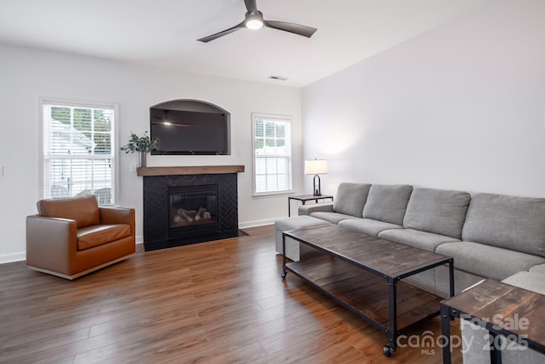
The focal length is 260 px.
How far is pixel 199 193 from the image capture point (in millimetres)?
4505

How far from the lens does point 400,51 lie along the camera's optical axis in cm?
346

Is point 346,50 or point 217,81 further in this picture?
point 217,81

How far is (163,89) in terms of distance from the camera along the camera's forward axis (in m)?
4.25

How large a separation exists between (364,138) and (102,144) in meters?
3.91

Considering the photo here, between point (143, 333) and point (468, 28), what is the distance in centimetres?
407

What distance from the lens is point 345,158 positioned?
175 inches

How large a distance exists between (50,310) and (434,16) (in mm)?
4598

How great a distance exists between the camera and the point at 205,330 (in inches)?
74.3

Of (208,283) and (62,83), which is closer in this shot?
(208,283)

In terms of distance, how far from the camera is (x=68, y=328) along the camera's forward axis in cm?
194

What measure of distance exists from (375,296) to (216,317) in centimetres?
124

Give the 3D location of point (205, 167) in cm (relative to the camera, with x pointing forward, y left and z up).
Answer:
(438, 111, 24)

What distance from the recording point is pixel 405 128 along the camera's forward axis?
345 centimetres

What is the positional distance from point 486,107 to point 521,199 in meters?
0.98

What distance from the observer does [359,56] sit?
385 centimetres

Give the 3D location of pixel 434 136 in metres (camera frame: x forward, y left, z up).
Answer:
(3.12, -1.92, 0.54)

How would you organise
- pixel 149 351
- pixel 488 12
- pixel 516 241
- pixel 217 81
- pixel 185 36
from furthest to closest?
pixel 217 81 > pixel 185 36 > pixel 488 12 > pixel 516 241 > pixel 149 351

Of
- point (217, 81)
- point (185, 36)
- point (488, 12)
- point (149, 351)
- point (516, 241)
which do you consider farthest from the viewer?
point (217, 81)

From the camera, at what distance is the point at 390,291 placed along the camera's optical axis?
161 centimetres

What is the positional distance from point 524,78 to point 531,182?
936 mm

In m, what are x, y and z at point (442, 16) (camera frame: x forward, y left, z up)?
(2.83, -1.82, 1.77)

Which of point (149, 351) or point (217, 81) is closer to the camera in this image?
point (149, 351)
